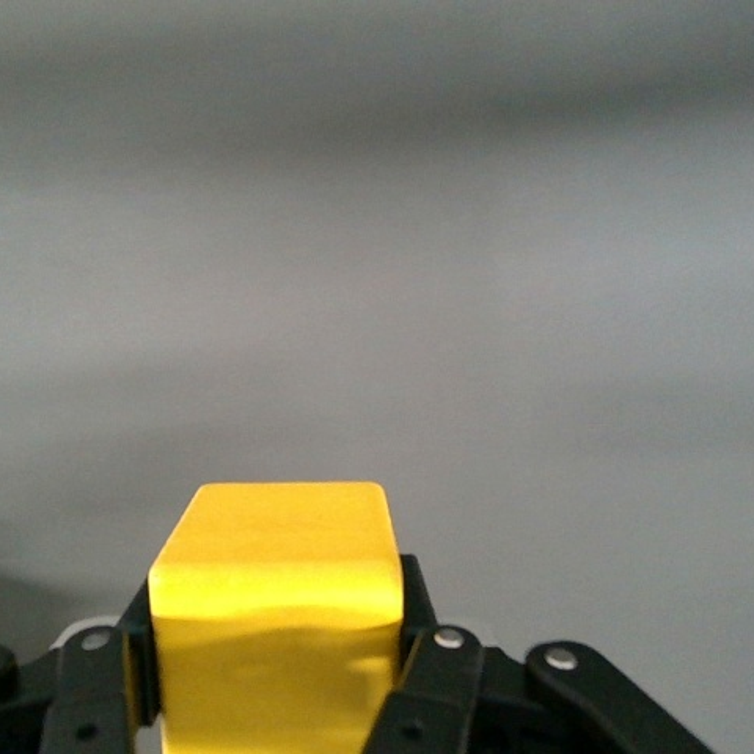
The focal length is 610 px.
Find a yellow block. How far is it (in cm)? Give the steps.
Pixel: (274, 580)
Edge pixels: (153, 618), (401, 618)
Span in pixels = 401 - 153 = 248 px
True span ≈ 4.9 cm
Distance = focal length * true span / span in pixels = 610 * 4.9 / 248 = 12.1 cm
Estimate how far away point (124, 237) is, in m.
0.439
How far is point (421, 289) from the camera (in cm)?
43.6
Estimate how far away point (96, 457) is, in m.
0.484
